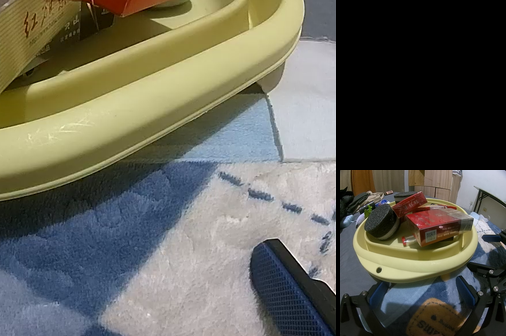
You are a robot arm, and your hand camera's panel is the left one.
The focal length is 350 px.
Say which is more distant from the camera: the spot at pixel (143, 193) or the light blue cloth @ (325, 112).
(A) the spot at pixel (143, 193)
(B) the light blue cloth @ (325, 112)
B
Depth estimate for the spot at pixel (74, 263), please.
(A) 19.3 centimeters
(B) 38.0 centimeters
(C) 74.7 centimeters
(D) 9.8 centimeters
D
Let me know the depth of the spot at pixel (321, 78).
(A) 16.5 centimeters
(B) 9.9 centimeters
A
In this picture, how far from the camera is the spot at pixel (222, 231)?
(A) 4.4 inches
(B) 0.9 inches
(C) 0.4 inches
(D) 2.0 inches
A
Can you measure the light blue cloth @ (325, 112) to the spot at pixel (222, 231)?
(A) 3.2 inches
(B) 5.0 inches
A
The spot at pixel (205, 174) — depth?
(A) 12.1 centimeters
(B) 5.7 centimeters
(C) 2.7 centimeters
A
